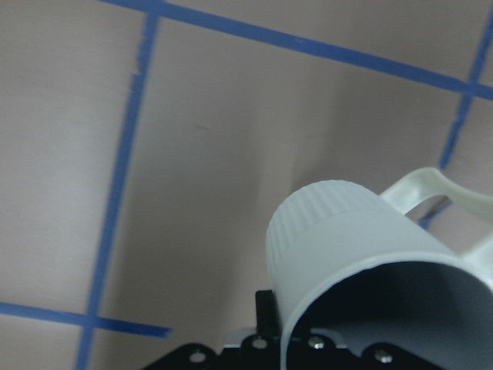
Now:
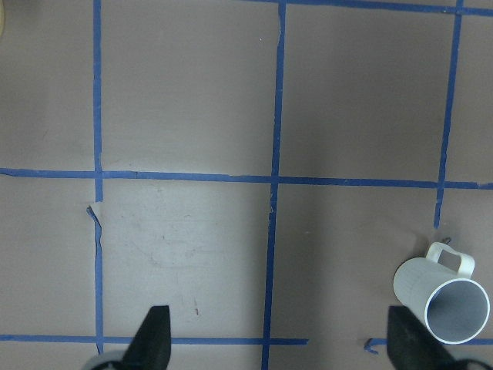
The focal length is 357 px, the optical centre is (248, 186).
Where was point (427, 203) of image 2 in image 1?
[437, 120]
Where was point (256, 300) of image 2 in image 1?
[80, 241]
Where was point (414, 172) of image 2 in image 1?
[427, 52]
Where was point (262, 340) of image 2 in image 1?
[83, 318]
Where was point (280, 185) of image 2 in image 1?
[159, 16]
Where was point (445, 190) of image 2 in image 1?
[475, 101]
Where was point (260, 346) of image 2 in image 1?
[79, 329]
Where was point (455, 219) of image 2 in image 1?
[479, 161]
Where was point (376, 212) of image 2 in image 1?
[341, 116]
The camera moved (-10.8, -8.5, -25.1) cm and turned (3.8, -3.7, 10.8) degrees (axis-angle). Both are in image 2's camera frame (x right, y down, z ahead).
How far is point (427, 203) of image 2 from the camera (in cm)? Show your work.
In image 1: (437, 120)
Lens distortion: small
With the camera's turn undone = (437, 120) rotated by (-3.8, 3.7, -10.8) degrees = (451, 105)
Parallax in y = 105 − 203 = -98 px
Pixels from centre = 105 − 186 = -81 px
Depth = (focal length × move down − pixels from centre × move ahead) ÷ parallax = (357 × (-8.5) − (-81) × (-25.1)) ÷ (-98) = (-3034.5 − 2033.1) ÷ (-98) = -5067.6 ÷ (-98) = 51.7 cm
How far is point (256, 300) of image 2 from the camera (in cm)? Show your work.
In image 1: (80, 241)
Lens distortion: small
With the camera's turn undone = (80, 241) rotated by (-3.8, 3.7, -10.8) degrees = (120, 292)
Parallax in x = 120 − 256 = -136 px
Pixels from centre = 120 − 248 = -128 px
Depth = (focal length × move right − pixels from centre × move ahead) ÷ parallax = (357 × (-10.8) − (-128) × (-25.1)) ÷ (-136) = (-3855.6 − 3212.8) ÷ (-136) = -7068.4 ÷ (-136) = 52.0 cm
